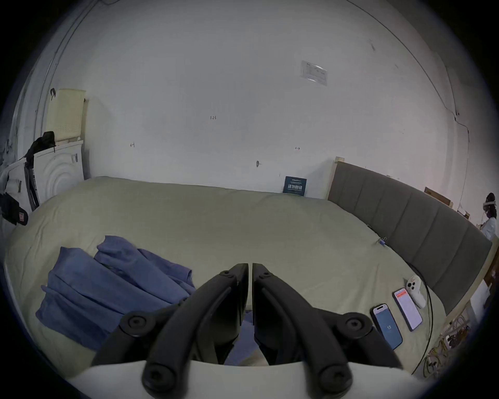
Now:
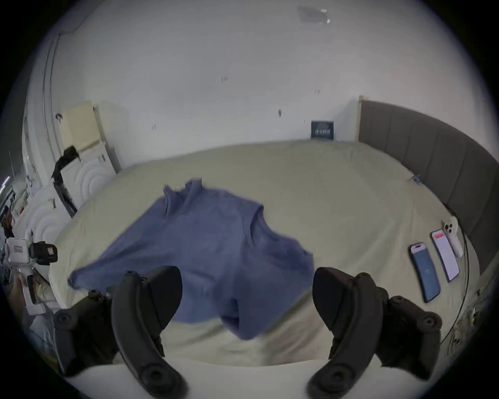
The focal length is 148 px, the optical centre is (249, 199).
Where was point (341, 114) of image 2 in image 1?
[315, 172]
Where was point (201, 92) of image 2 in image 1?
[188, 123]
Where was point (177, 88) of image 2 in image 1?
[167, 113]
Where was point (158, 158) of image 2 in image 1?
[128, 178]
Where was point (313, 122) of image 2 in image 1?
[287, 177]
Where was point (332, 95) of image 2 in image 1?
[311, 154]
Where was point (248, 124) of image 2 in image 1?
[224, 168]
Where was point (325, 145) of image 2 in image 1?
[296, 202]
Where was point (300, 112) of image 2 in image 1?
[276, 166]
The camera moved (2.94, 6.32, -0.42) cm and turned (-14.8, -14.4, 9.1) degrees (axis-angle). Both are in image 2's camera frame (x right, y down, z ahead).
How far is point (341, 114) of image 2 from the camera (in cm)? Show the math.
Match in image 1: (315, 172)
Lens distortion: too large to triangulate
Estimated depth ≈ 81.6 cm
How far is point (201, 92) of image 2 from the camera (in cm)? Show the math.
Match in image 1: (188, 123)
Lens distortion: too large to triangulate
Estimated depth ≈ 79.7 cm
